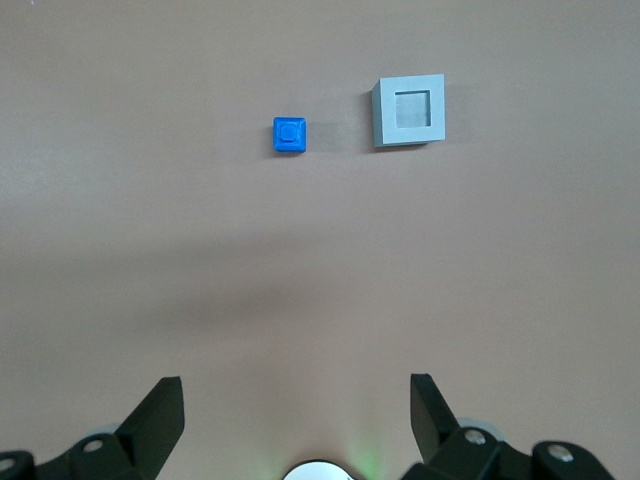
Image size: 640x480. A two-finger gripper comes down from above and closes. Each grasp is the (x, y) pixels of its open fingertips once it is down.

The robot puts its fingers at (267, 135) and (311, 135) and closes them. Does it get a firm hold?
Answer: Yes

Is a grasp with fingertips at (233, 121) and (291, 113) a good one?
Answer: No

